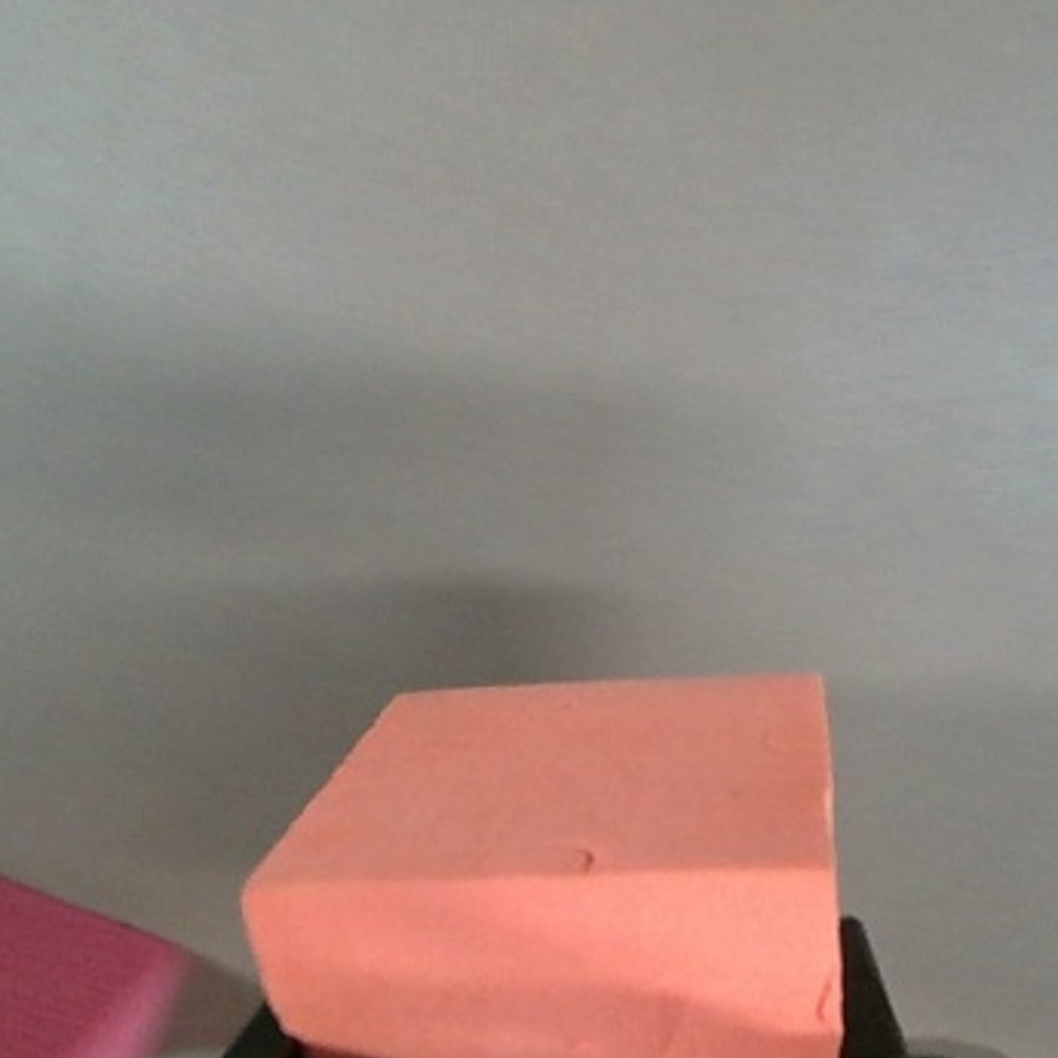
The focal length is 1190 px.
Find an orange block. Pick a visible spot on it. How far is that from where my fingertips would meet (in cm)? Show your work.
Where the fingertips would meet: at (588, 964), depth: about 16.4 cm
Orange block: at (547, 918), depth: about 12.0 cm
Ahead = object depth - fingertip depth = 12.0 - 16.4 = -4.4 cm
Right of the fingertips: about -0.1 cm
Down from the fingertips: about -2.1 cm
Distance = sqrt(ahead^2 + right^2 + down^2) = sqrt((-4.4)^2 + (-0.1)^2 + (-2.1)^2) = 4.9 cm
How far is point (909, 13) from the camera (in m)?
0.244
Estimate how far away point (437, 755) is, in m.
0.151
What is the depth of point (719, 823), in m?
0.127
